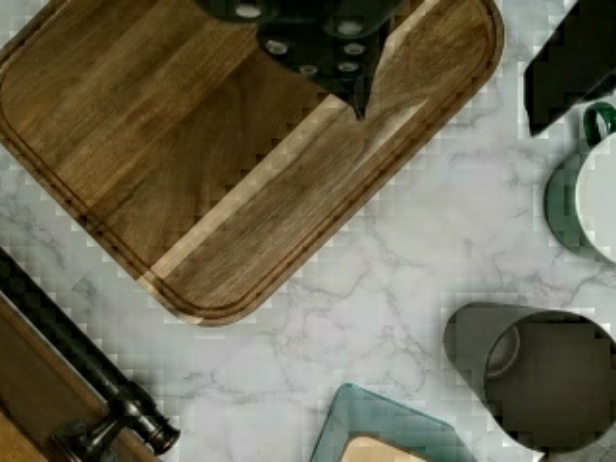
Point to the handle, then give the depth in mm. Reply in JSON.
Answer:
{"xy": [33, 308], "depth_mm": 451}

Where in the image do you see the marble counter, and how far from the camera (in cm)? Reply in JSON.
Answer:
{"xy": [418, 260], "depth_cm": 53.0}

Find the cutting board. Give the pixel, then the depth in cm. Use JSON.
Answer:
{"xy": [235, 145], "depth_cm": 51.8}

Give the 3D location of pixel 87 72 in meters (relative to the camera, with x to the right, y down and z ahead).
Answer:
(-0.189, -0.137, 0.521)

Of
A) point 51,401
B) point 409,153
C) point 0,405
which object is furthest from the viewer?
point 409,153

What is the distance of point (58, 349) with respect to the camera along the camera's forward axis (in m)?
0.453

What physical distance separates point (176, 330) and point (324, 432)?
157 millimetres

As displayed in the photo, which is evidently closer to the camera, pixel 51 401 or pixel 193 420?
pixel 51 401

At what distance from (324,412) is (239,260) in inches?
6.11

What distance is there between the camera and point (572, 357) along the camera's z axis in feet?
1.456

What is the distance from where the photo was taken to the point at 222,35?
0.520 meters

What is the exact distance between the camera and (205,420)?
1.742 feet

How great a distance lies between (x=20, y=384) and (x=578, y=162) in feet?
1.518

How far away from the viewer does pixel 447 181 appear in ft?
1.745

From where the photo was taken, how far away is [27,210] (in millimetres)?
528

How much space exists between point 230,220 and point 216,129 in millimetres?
79

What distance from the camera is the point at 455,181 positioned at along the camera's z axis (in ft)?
1.746

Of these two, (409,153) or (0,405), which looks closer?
(0,405)

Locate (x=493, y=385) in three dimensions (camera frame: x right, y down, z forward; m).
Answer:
(0.158, 0.132, 0.501)

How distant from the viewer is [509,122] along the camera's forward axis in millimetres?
535
